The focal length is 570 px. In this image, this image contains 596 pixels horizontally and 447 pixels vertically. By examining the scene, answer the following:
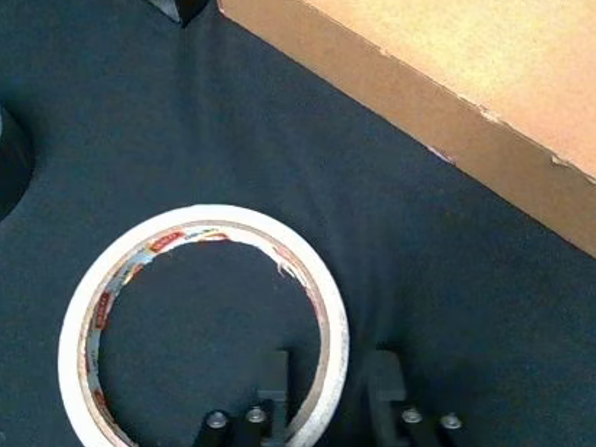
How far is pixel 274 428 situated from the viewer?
0.16 m

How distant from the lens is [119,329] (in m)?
0.19

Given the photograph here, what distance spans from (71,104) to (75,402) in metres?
0.12

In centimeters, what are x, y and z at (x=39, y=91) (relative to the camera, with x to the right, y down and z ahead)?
(-10.6, -5.4, 23.3)

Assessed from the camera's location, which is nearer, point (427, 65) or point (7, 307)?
point (7, 307)

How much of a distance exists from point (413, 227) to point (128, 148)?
0.367ft

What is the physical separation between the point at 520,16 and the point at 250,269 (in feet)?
0.52

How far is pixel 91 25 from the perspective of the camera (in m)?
0.25

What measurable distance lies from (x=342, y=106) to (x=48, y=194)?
0.381 feet

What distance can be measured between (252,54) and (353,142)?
2.37 inches

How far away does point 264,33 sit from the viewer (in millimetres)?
234

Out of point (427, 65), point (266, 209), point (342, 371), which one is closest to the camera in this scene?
point (342, 371)

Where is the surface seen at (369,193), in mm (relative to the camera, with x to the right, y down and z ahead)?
(26, -11, 206)

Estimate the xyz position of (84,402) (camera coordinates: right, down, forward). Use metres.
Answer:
(-0.064, 0.053, 0.173)

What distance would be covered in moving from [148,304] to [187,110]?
0.259 ft

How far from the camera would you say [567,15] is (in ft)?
0.78

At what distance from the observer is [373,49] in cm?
19.3

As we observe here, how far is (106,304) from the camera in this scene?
19.1 cm

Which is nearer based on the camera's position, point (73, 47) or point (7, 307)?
point (7, 307)

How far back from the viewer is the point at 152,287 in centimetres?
19.6

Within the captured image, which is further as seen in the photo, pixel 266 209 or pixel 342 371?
pixel 266 209

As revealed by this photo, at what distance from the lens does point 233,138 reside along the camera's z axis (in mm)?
219

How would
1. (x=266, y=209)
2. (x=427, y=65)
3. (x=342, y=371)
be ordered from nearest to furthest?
(x=342, y=371) < (x=266, y=209) < (x=427, y=65)
